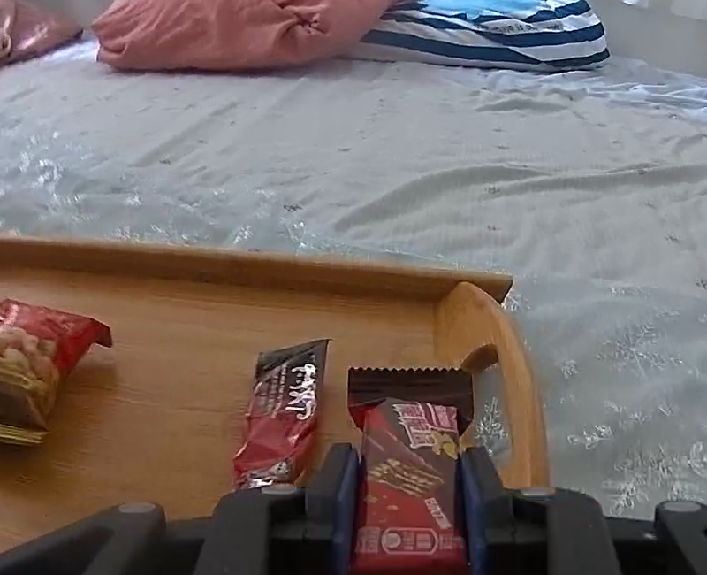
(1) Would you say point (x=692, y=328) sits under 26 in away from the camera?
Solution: Yes
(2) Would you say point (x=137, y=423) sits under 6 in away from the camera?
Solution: No
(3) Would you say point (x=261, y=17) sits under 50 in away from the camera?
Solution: Yes
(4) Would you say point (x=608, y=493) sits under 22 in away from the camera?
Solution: Yes
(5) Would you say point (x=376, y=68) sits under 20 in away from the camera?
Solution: No
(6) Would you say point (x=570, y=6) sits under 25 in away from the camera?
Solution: No
